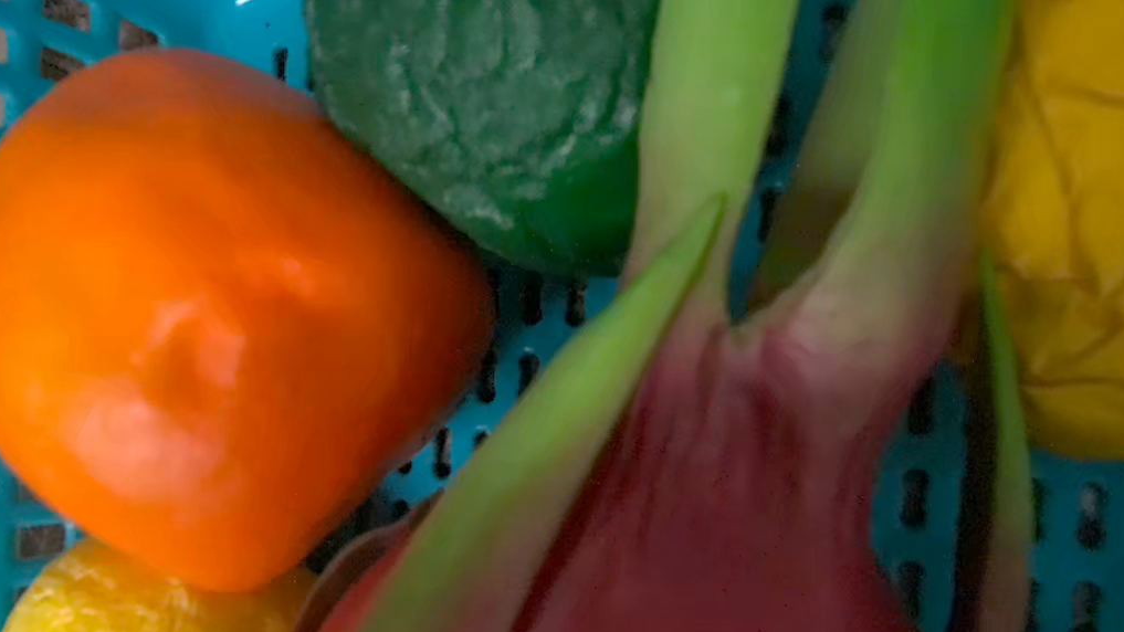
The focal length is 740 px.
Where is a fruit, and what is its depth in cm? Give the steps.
Position in the image: (224, 317)
Edges: (29, 485), (347, 144)
Span in pixels = sqrt((347 - 29)**2 + (485 - 144)**2) = 466 px
Real span ~ 6.0 cm
Distance = focal length * real span / span in pixels = 740 * 6.0 / 466 = 9.5 cm
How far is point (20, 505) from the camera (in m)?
0.141
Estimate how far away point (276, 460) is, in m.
0.100
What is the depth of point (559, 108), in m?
0.090
